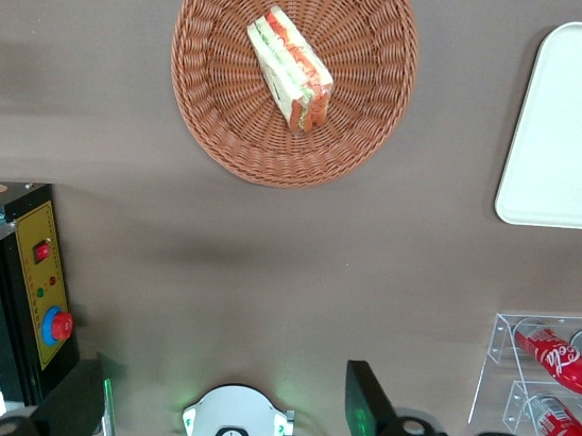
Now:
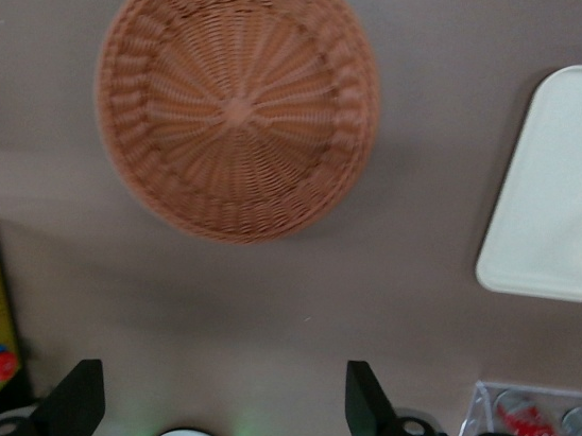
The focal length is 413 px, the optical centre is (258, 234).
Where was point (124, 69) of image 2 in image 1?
[195, 31]
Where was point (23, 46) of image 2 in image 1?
[93, 15]
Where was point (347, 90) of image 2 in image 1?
[389, 47]
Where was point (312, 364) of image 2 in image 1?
[351, 308]
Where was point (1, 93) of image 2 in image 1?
[68, 61]
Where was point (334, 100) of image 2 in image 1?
[375, 57]
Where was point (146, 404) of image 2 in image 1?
[191, 364]
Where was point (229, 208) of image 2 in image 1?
[283, 159]
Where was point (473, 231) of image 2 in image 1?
[491, 172]
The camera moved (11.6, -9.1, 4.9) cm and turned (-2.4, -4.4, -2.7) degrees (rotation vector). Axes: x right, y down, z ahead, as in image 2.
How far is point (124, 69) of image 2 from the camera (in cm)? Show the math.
Same point in image 1: (195, 31)
Lens distortion: small
Corrected for the turn = (195, 31) rotated by (2.4, 4.4, 2.7) degrees = (236, 9)
Disparity in x = 236 - 124 = 112 px
Pixels from centre = 236 - 258 = -22 px
Depth = (focal length × move right - pixels from centre × move ahead) / disparity = (413 × 11.6 - (-22) × 4.9) / 112 = (4790.8 - (-107.8)) / 112 = 4898.6 / 112 = 43.7 cm
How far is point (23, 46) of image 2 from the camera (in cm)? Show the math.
Same point in image 1: (93, 15)
Lens distortion: small
Corrected for the turn = (93, 15) rotated by (2.4, 4.4, 2.7) degrees = (136, -8)
Disparity in x = 136 - 23 = 113 px
Pixels from centre = 136 - 258 = -122 px
Depth = (focal length × move right - pixels from centre × move ahead) / disparity = (413 × 11.6 - (-122) × 4.9) / 113 = (4790.8 - (-597.8)) / 113 = 5388.6 / 113 = 47.7 cm
